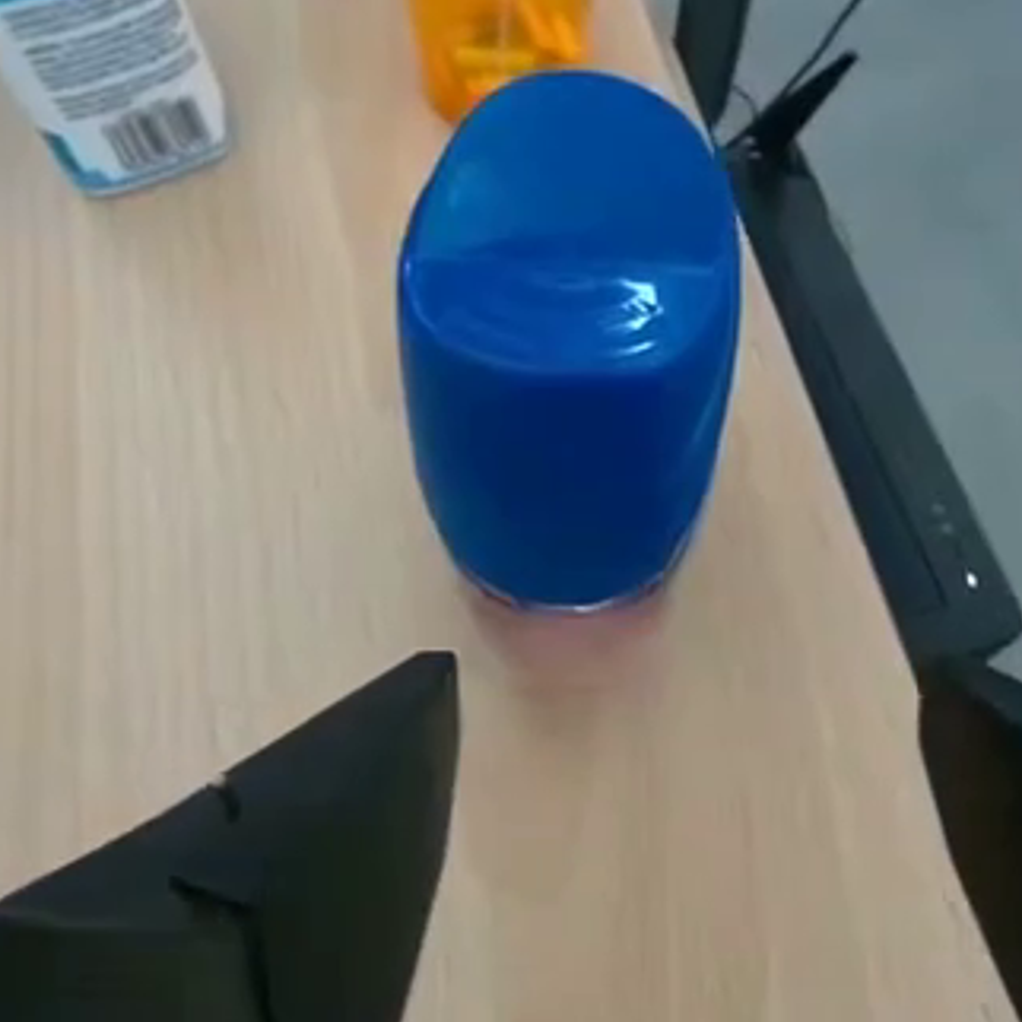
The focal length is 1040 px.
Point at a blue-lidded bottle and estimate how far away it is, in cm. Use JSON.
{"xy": [566, 331], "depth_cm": 11.2}
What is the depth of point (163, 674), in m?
0.19
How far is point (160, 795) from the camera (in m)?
0.18
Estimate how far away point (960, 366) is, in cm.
130.5
